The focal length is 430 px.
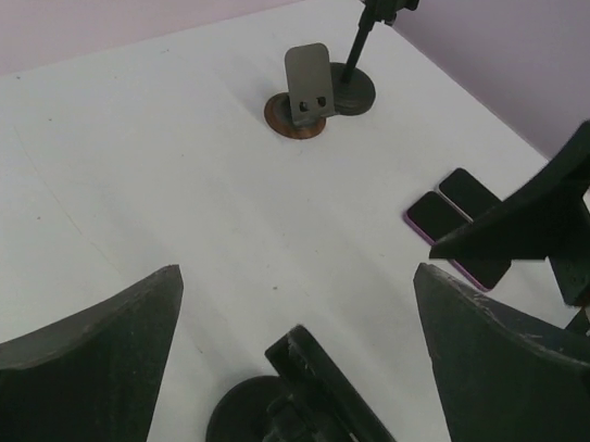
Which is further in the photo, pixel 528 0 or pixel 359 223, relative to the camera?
pixel 528 0

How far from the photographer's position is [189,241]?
49.5 centimetres

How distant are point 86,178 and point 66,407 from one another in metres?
0.490

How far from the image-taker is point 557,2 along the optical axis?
655 millimetres

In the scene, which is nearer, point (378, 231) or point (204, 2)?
point (378, 231)

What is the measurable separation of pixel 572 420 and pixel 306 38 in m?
0.779

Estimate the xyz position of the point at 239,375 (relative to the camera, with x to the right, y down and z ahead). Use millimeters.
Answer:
(-55, 154, 426)

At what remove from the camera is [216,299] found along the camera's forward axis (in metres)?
0.464

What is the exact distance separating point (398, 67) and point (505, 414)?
2.495 ft

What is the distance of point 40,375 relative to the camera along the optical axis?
7.1cm

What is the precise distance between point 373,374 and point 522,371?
0.404 m

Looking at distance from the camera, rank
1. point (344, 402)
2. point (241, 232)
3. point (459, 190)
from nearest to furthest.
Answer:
point (344, 402) → point (241, 232) → point (459, 190)

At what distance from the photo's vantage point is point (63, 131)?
1.778 ft

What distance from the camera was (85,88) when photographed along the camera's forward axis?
1.929ft

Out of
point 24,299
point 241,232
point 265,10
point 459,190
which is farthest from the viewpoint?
point 265,10

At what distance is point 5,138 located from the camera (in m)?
0.519

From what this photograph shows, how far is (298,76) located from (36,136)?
340mm

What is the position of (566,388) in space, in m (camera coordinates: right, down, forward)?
(0.040, 0.025, 0.062)

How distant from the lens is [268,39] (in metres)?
0.730

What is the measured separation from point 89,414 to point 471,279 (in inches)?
20.73

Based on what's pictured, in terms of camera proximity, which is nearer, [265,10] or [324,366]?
[324,366]

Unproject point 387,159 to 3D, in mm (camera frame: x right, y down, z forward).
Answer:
(138, -92, 628)

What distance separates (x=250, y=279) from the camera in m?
0.484
